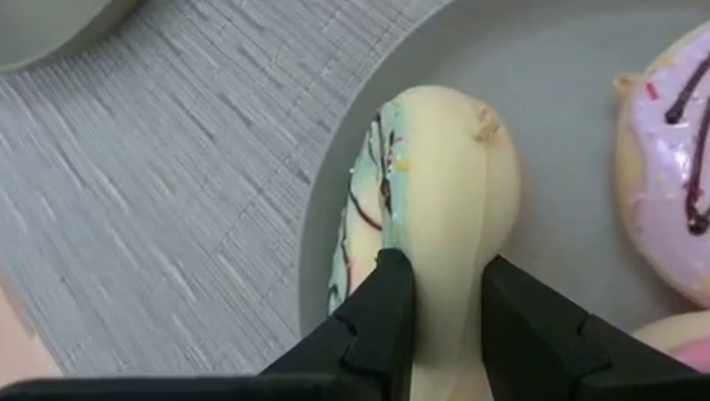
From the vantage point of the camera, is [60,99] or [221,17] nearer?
[221,17]

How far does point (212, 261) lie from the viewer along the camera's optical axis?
0.203 meters

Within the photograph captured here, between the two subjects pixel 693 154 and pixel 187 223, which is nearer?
pixel 693 154

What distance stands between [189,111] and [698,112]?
0.617 feet

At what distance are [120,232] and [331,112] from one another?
11.1 centimetres

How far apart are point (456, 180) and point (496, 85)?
0.259 feet

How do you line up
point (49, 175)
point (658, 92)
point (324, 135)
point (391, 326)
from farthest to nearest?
point (49, 175)
point (324, 135)
point (658, 92)
point (391, 326)

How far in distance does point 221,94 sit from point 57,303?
122 mm

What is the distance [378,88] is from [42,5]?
0.679 ft

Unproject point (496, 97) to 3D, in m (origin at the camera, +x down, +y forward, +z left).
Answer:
(-0.034, 0.159, -0.046)

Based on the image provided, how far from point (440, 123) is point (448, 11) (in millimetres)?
74

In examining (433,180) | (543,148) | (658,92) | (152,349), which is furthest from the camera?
(152,349)

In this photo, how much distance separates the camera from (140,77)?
0.771ft

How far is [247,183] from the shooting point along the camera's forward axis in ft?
0.660

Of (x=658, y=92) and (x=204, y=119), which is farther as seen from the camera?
(x=204, y=119)

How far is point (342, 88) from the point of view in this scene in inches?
7.42

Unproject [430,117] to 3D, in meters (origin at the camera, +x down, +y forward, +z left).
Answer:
(-0.017, 0.102, -0.016)

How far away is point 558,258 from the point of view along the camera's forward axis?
145mm

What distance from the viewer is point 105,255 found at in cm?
22.9

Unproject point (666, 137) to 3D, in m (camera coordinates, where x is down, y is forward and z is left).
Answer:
(-0.015, 0.113, -0.075)

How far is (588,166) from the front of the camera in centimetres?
14.5

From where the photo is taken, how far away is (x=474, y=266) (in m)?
0.092

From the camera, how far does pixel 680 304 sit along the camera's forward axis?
0.426 feet
